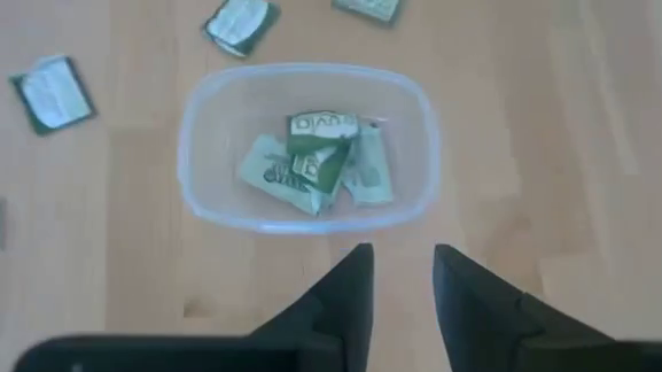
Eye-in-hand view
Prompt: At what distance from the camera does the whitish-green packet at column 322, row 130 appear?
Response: That's 24.3 centimetres.

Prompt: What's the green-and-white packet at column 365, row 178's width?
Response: It's about 2.8 centimetres across.

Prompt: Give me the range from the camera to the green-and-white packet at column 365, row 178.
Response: The camera is 24.2 centimetres from the green-and-white packet at column 365, row 178.

